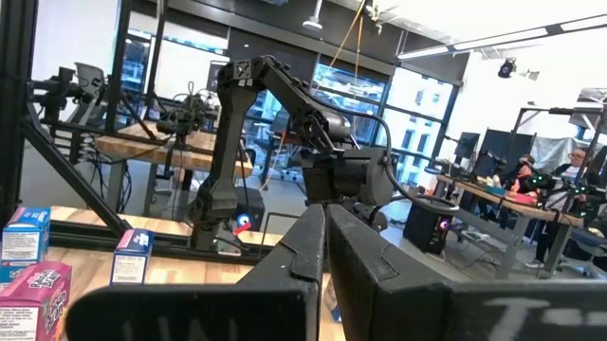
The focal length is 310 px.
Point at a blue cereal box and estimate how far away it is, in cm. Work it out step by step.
Pixel: (134, 250)
Edge pixels: (114, 254), (148, 259)
Span in the image = √((148 − 114)² + (259 − 254)²) = 34 px
Real span ≈ 4.5 cm
Depth = focal length × real span ÷ span in the image = 310 × 4.5 ÷ 34 = 41.0 cm
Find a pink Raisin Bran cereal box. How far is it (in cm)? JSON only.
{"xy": [34, 298], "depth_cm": 30.1}
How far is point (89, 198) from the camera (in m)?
0.593
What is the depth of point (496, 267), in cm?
316.0
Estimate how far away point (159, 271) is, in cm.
59.5
